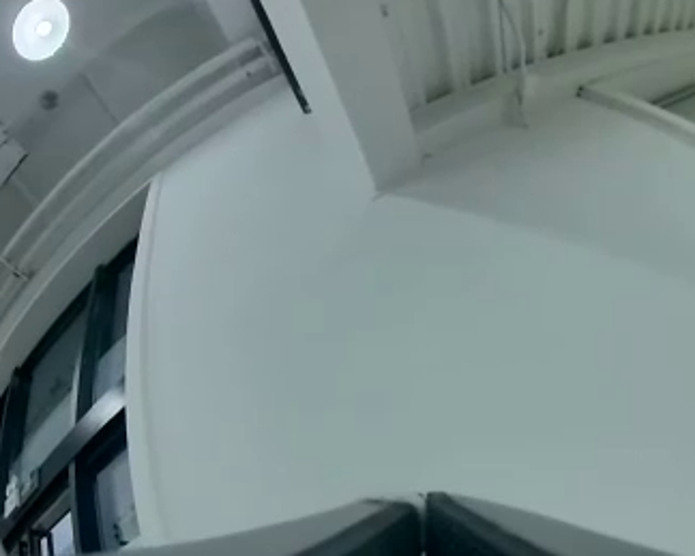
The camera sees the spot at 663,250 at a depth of 600 mm.
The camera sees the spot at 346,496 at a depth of 572 mm.
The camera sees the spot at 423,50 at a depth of 1187 mm.
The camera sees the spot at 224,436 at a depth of 793 mm.
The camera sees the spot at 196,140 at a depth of 2872 mm.
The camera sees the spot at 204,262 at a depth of 1383 mm.
